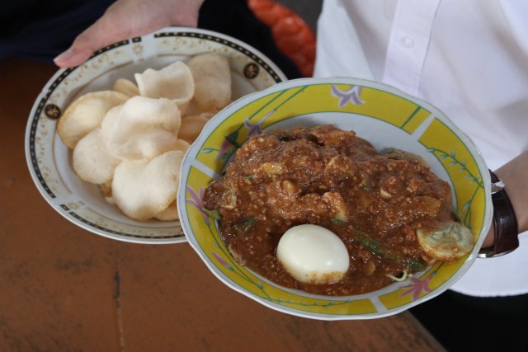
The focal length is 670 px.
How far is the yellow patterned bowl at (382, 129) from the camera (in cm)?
53.5
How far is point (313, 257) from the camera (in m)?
0.49
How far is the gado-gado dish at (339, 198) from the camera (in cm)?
50.2
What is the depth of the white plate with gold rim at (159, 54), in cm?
67.1
